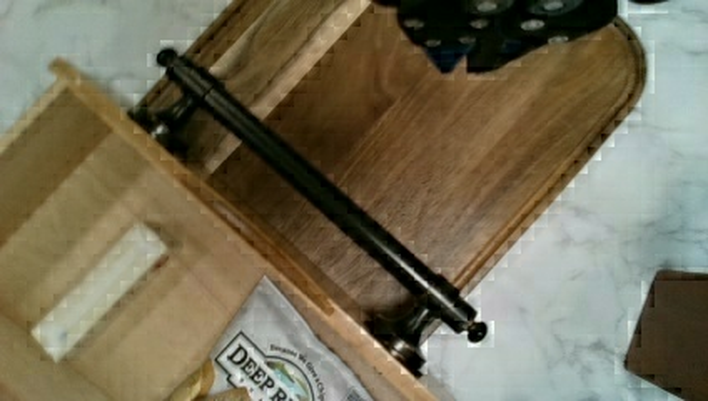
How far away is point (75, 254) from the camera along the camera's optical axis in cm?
41.8

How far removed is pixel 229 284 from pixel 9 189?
17.3 cm

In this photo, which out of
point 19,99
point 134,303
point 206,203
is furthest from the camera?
point 19,99

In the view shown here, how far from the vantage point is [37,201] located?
41.5cm

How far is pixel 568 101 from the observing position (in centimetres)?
42.8

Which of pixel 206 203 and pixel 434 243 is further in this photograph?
pixel 434 243

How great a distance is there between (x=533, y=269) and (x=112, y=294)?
1.090ft

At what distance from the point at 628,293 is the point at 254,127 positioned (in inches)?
12.92

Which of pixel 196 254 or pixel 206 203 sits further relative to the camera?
pixel 196 254

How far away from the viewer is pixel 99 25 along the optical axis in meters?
0.47

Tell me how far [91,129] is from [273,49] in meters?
0.16

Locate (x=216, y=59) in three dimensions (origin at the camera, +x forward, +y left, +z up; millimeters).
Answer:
(439, 124, 115)

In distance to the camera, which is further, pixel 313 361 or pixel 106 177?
pixel 106 177

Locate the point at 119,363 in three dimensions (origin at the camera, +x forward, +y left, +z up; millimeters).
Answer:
(408, 192, -133)

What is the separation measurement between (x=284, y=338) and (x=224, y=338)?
46 millimetres

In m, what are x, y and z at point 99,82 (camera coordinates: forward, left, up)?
(0.463, 0.235, 0.101)

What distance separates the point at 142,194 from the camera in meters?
0.42

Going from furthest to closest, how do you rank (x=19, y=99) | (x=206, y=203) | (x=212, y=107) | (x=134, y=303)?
1. (x=19, y=99)
2. (x=134, y=303)
3. (x=212, y=107)
4. (x=206, y=203)

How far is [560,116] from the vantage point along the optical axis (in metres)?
0.43

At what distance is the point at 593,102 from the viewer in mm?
427

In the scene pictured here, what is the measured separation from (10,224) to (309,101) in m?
0.26

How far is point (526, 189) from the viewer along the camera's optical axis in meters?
0.42

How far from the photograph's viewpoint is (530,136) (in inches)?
16.78
